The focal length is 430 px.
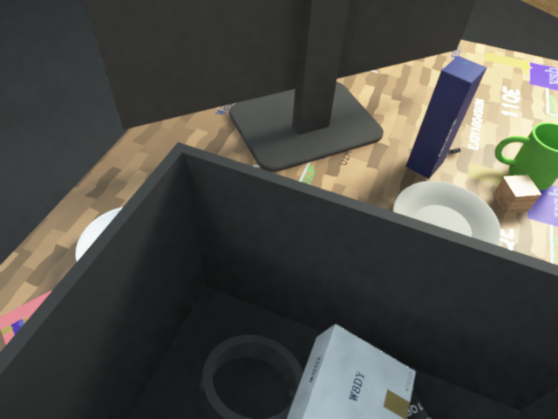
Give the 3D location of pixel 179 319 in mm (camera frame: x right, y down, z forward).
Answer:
(-108, 119, 472)

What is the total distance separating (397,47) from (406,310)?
1.486 ft

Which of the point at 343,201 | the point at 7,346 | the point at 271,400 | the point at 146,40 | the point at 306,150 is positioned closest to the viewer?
the point at 7,346

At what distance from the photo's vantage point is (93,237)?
543mm

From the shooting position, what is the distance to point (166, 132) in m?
0.70

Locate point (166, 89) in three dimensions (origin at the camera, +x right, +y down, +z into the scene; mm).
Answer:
(-146, -155, 562)

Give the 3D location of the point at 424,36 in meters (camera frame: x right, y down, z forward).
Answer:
(0.229, -0.273, 0.686)

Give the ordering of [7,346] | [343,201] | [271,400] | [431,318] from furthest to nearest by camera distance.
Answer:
[271,400], [431,318], [343,201], [7,346]

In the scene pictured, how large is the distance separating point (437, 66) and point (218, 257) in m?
0.64

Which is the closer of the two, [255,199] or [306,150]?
[255,199]

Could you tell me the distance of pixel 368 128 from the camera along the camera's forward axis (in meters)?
0.71

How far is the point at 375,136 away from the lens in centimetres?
69.7

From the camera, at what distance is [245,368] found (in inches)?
18.13

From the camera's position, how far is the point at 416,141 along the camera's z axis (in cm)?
62.8

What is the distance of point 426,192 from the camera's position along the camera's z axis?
0.62 m

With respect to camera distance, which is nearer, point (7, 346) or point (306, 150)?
point (7, 346)

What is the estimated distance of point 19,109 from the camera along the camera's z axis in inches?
77.41

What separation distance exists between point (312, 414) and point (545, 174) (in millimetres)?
504

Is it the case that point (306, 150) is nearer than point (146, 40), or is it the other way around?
point (146, 40)

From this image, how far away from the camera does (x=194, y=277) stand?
476 millimetres

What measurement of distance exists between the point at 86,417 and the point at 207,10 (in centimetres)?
43.6

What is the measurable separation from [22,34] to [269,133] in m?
2.33

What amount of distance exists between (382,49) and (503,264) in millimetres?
462
